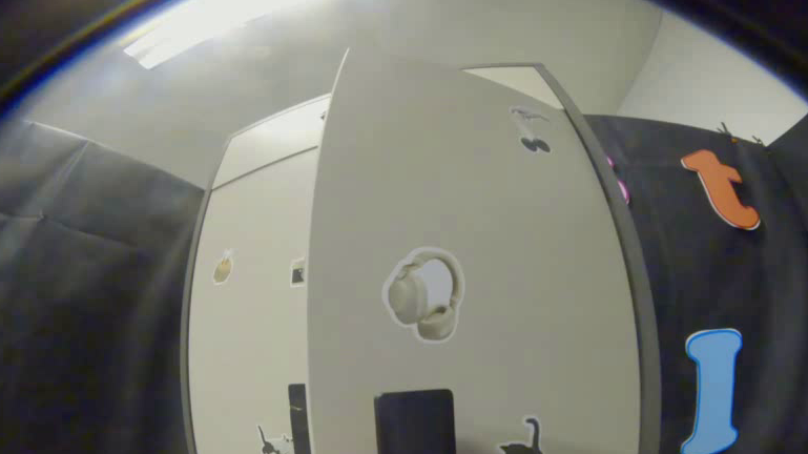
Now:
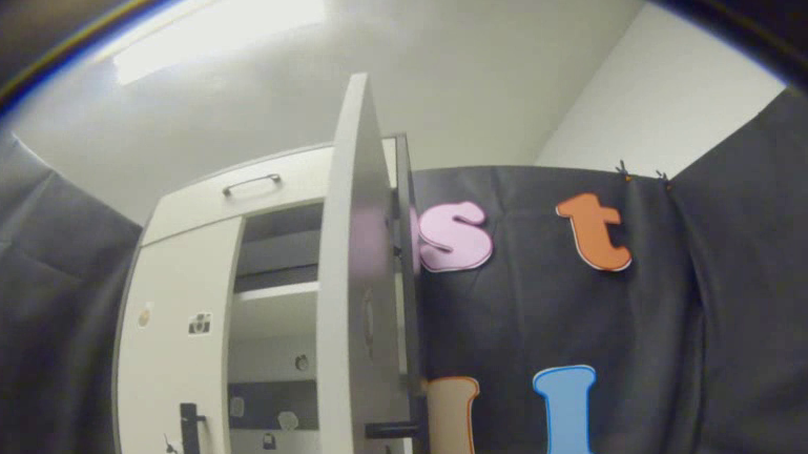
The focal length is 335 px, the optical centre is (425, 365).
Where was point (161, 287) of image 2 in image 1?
[249, 225]
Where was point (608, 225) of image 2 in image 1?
[733, 183]
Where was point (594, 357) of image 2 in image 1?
[740, 321]
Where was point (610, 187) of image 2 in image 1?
[722, 146]
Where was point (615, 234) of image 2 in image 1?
[740, 193]
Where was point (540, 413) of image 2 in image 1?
[691, 381]
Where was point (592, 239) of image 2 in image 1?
[721, 195]
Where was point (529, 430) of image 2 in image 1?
[680, 400]
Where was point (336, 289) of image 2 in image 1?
moved
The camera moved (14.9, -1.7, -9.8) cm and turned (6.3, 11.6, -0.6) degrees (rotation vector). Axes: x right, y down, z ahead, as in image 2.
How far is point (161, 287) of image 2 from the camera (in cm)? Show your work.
In image 1: (249, 225)
Lens distortion: too large to triangulate
Depth ≈ 40.0 cm
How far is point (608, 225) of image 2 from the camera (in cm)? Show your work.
In image 1: (733, 183)
Lens distortion: too large to triangulate
Depth ≈ 66.4 cm
